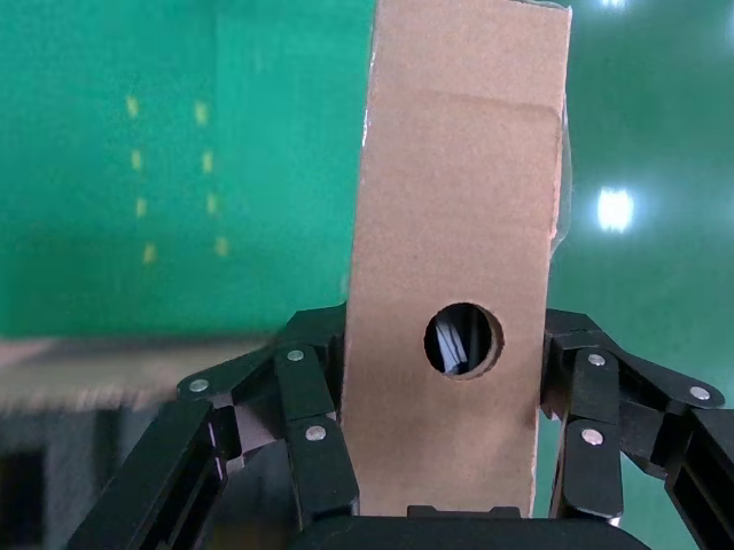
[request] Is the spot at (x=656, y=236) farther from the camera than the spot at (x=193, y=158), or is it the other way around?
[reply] spot at (x=656, y=236)
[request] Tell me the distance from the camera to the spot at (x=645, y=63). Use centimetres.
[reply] 69.4
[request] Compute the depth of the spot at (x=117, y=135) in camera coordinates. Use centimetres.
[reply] 57.7
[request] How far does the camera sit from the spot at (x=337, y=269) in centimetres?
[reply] 62.5
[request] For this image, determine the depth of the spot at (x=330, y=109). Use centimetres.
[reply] 62.7
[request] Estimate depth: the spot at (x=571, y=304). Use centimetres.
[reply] 68.5
